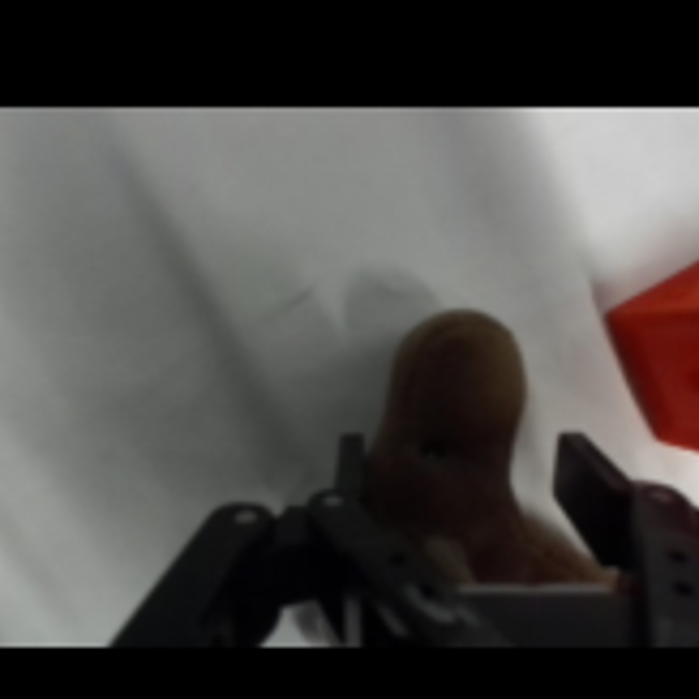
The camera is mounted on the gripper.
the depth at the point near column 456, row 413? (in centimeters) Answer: 13.1 centimeters
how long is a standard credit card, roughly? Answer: A standard credit card is about 85.6 mm long.
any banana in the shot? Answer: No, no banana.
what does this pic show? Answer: A dark gripper is positioned around a brown rounded object over a whitish creased surface, with part of something red off to the right.
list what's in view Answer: A brown rounded object, a red object at the right edge, dark gripper fingers and a pale creased surface.
